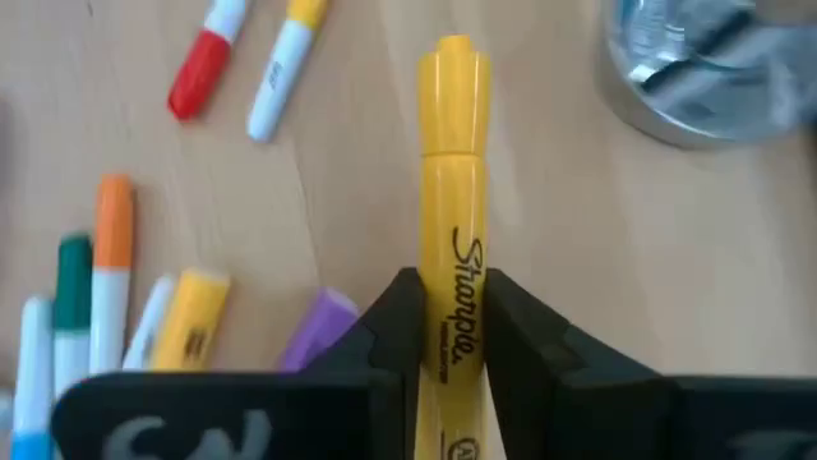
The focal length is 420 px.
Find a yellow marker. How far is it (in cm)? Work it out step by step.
Pixel: (194, 314)
Endpoints: (168, 316), (214, 330)
Size in pixels = √((214 − 168)² + (330 − 316)²) = 48 px
True size ≈ 1.8 cm
Distance = focal length × true size ÷ size in pixels = 420 × 1.8 ÷ 48 = 15.8 cm
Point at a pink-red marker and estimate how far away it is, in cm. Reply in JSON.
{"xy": [208, 56], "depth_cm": 17.0}
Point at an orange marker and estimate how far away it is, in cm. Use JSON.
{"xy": [115, 199], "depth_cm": 16.5}
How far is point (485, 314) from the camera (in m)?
0.091
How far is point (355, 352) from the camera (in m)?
0.066
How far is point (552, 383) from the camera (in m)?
0.060
